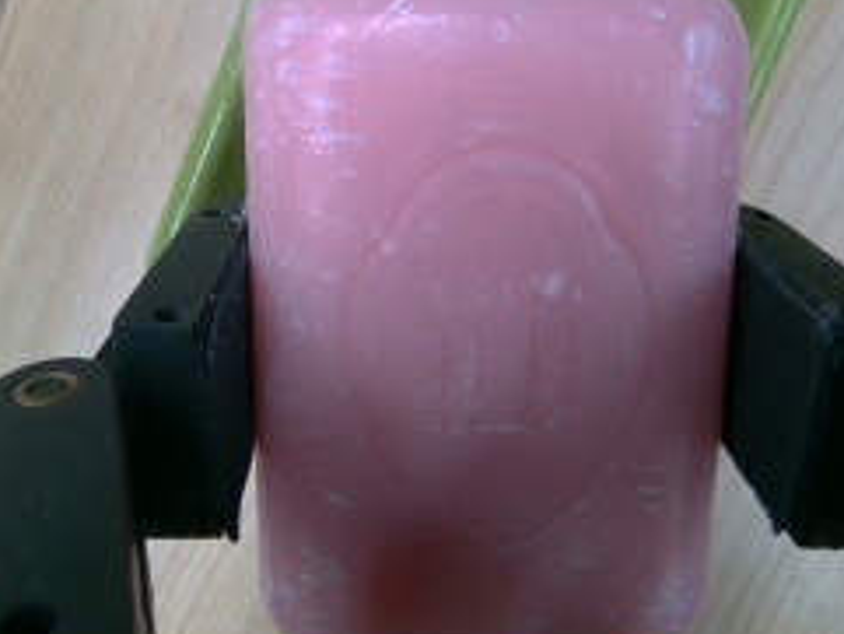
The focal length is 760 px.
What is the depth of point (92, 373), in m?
0.072
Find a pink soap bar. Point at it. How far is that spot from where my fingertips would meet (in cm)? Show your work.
Where the fingertips would meet: at (468, 281), depth ≈ 11.2 cm
Pink soap bar: at (495, 120), depth ≈ 7.7 cm
Ahead = object depth - fingertip depth = 7.7 - 11.2 = -3.5 cm
Right of the fingertips ≈ -0.1 cm
Down from the fingertips ≈ -1.8 cm
Distance = sqrt(ahead^2 + right^2 + down^2) = sqrt((-3.5)^2 + (-0.1)^2 + (-1.8)^2) = 3.9 cm
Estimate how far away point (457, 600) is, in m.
0.088
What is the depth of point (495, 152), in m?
0.077
